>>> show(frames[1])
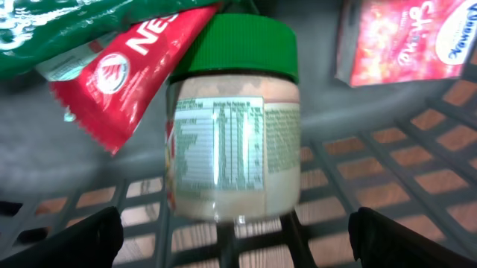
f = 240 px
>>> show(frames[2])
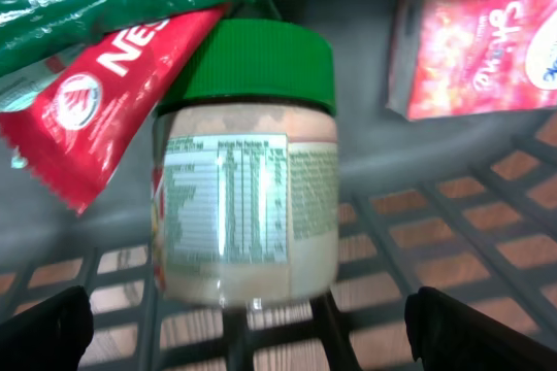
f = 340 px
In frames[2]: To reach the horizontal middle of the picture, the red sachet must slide right.
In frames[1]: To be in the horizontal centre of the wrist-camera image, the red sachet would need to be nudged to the right.
